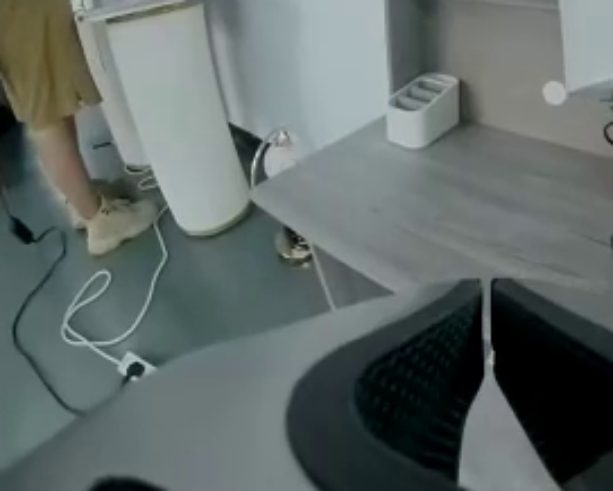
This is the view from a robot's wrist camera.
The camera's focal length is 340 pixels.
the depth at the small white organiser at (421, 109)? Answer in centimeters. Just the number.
59.0

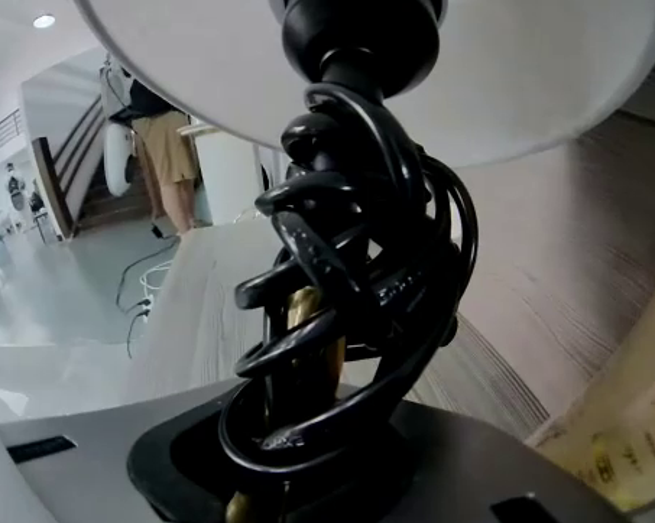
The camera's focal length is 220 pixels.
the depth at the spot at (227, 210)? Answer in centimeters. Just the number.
108.4

